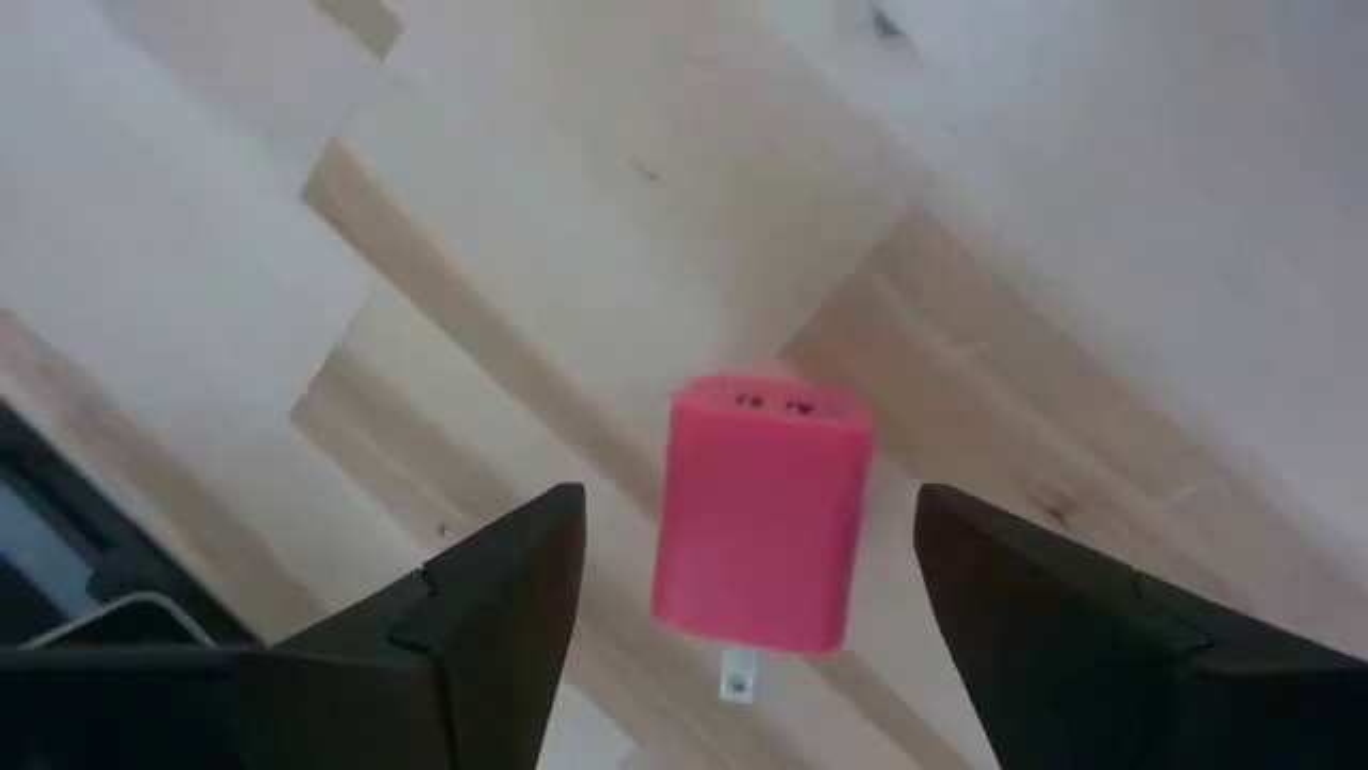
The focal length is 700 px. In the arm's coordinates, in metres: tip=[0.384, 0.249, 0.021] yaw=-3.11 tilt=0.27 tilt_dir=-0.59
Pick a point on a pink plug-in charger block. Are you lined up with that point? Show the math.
Pink plug-in charger block: pixel (764, 514)
Spot straight below the gripper: (752, 507)
Error right in the image ~ 0.002 m
Error up in the image ~ -0.001 m
Image right, in the arm's axes = (cos(yaw), sin(yaw)) = (cos(-3.11), sin(-3.11)) = (-1.000, -0.032)
Image up, in the arm's axes = (-sin(yaw), cos(yaw)) = (0.032, -1.000)
Move = error right * image right + error up * image up = 0.002 * (-1.000, -0.032) + (-0.001) * (0.032, -1.000) = (-0.002, 0.001) m
New position = tip + move = (0.384, 0.249) + (-0.002, 0.001) = (0.382, 0.250) m
Length of the move = sqrt((-0.002)**2 + 0.001**2) = 0.002 m
Lined up (within 0.02 m)? 0.002 < 0.02, so yes
